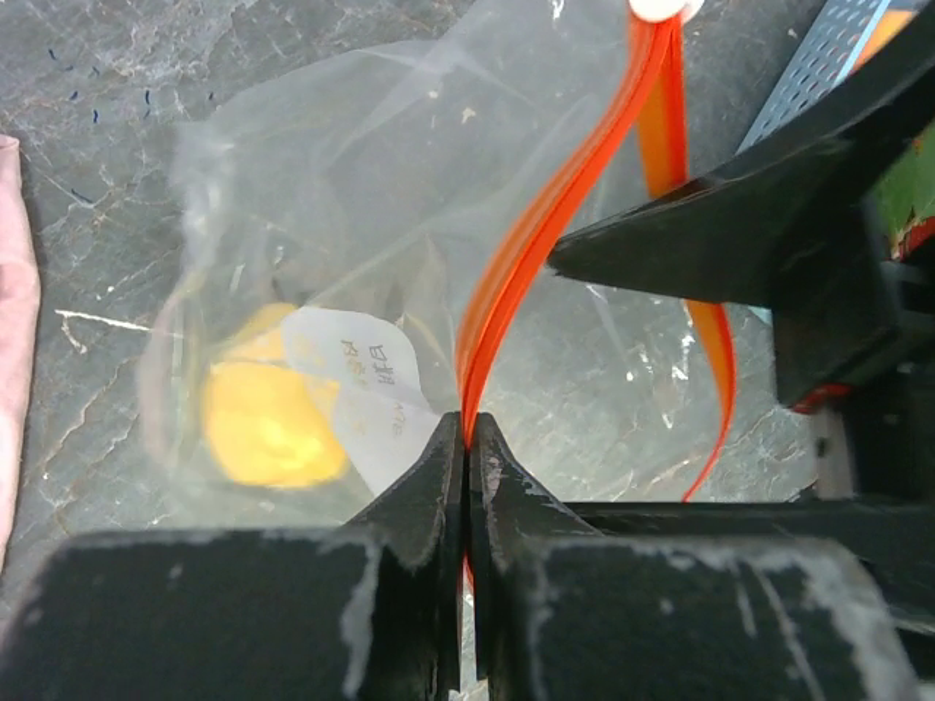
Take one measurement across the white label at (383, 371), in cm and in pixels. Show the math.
True size ≈ 5.5 cm
Opposite edges: (335, 403), (413, 352)
Size in the image = √((413 − 335)² + (403 − 352)²) = 93 px
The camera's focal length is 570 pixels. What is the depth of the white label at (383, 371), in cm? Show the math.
Depth = focal length × true size / size in the image = 570 × 5.5 / 93 = 33.7 cm
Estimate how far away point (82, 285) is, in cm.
29.7
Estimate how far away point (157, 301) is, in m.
0.307
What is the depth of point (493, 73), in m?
0.356
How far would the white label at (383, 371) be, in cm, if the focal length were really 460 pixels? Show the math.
Depth = focal length × true size / size in the image = 460 × 5.5 / 93 = 27.2 cm
